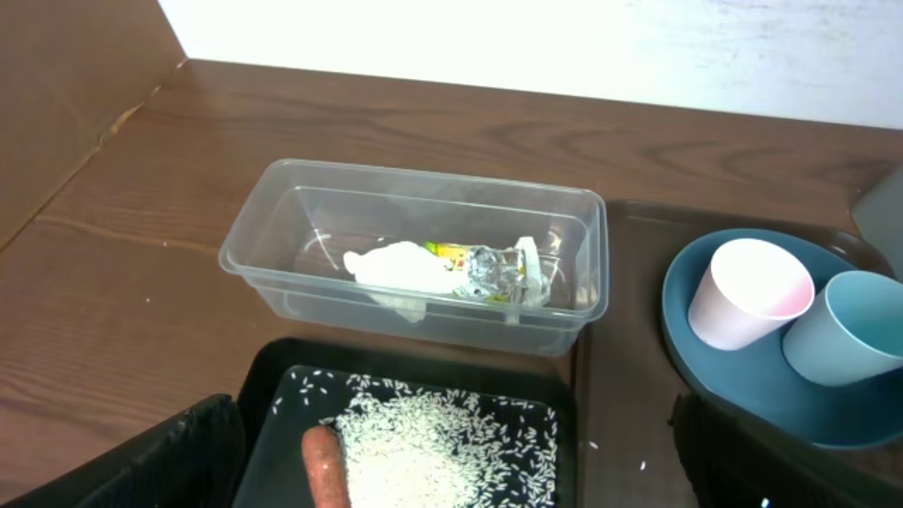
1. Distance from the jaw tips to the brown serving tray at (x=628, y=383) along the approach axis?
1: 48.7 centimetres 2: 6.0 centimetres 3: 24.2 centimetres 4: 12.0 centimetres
3
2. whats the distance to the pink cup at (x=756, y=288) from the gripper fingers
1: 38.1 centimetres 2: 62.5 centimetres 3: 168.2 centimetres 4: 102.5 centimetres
1
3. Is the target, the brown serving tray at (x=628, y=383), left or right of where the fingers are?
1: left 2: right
2
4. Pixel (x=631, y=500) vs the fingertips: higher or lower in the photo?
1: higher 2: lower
2
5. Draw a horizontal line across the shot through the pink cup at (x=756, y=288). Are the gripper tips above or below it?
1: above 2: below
2
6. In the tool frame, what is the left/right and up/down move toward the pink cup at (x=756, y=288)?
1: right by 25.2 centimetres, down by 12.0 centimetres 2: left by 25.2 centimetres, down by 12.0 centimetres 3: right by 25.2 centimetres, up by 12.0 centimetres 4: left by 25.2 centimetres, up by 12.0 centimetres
1
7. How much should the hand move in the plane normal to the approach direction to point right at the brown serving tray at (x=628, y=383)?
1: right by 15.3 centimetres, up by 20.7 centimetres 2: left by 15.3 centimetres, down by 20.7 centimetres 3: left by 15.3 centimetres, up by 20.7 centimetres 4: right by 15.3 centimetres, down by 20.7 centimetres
4
